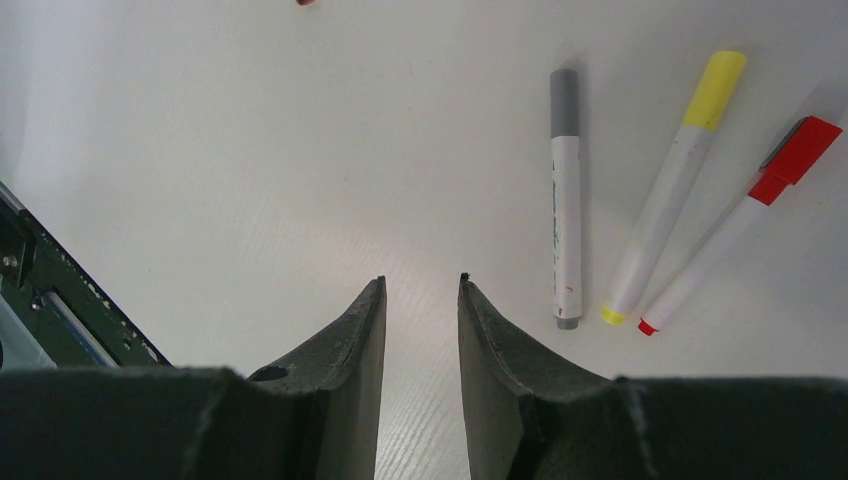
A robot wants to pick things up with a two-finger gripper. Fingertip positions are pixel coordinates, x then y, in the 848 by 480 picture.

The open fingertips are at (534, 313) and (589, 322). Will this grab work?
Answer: No

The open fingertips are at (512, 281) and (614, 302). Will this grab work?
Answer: No

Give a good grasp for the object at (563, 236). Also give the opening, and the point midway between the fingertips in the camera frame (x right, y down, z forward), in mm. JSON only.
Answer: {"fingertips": [[533, 204], [606, 200]], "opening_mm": 34, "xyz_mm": [68, -18, 208]}

